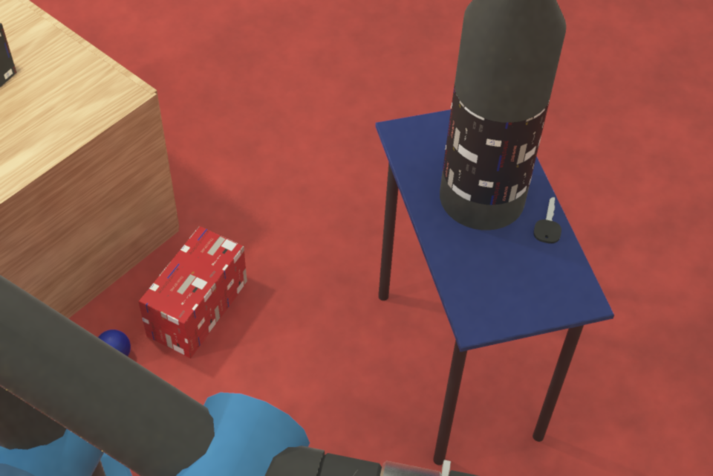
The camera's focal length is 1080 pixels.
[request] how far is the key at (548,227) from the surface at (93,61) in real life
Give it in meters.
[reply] ~0.57 meters
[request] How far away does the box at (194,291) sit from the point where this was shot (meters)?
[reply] ~1.29 meters
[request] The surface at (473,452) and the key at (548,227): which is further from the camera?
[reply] the surface at (473,452)
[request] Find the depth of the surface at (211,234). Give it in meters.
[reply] ~1.34 meters
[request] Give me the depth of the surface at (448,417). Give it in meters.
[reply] ~1.16 meters
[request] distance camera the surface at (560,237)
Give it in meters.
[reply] ~1.08 meters
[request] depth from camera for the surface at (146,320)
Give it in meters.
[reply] ~1.31 meters
